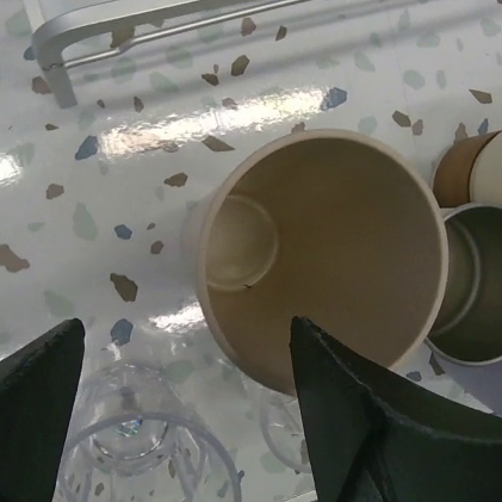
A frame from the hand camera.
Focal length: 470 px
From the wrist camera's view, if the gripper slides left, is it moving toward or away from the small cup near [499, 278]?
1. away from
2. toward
1
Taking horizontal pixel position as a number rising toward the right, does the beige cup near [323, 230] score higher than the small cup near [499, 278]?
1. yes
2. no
2
